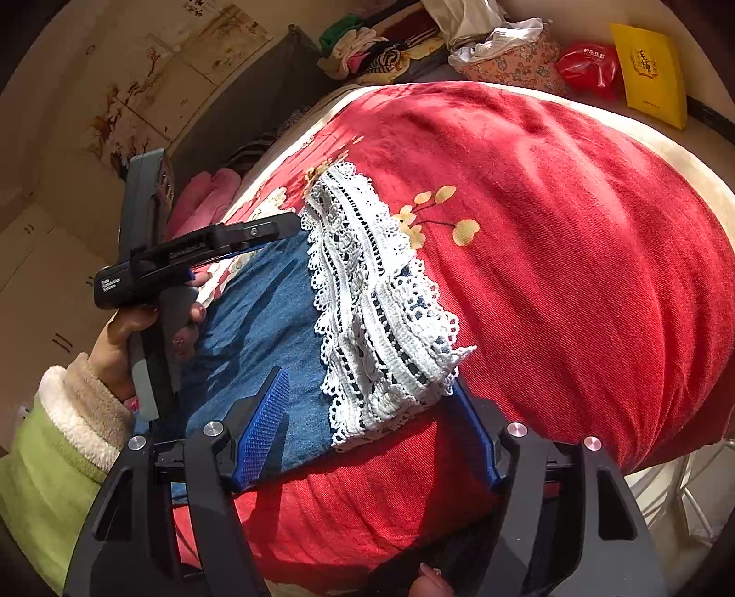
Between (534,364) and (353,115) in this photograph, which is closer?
(534,364)

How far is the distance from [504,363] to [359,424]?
0.218 ft

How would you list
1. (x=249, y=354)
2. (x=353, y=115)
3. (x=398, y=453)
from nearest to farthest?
1. (x=398, y=453)
2. (x=249, y=354)
3. (x=353, y=115)

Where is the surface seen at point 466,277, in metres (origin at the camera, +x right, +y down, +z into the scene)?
(0.048, -0.012, 0.127)

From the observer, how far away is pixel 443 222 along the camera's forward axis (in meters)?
0.154

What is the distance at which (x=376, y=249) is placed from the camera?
0.158 meters

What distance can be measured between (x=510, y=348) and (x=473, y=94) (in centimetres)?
24.5

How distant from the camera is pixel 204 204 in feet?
3.411

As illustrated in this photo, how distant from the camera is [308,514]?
118mm

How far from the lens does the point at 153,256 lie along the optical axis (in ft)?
0.465

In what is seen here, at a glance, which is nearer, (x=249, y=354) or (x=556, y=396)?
(x=556, y=396)

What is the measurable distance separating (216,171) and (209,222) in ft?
3.741

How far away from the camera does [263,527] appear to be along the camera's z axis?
12.6 centimetres

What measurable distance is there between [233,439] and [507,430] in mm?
85

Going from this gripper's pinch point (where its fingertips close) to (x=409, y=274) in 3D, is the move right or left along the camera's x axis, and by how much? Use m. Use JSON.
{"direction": "right", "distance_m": 0.021}

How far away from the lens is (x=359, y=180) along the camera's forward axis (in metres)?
0.210

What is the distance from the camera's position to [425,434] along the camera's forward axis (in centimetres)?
10.6

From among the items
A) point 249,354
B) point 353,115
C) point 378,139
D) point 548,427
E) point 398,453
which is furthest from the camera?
point 353,115

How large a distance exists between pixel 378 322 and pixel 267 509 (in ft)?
0.450

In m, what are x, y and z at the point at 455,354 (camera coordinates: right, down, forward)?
(0.034, 0.020, 0.102)

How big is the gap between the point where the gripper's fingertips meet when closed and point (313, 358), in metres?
0.043

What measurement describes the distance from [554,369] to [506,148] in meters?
0.143

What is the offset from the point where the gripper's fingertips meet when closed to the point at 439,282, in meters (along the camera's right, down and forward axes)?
(0.036, -0.046, 0.009)

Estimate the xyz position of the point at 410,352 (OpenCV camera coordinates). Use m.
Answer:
(0.018, 0.020, 0.110)

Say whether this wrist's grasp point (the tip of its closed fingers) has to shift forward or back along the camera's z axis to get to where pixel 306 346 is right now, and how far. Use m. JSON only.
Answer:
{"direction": "forward", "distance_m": 0.038}

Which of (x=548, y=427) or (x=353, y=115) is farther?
(x=353, y=115)

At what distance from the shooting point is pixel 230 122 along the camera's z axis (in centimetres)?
159.7
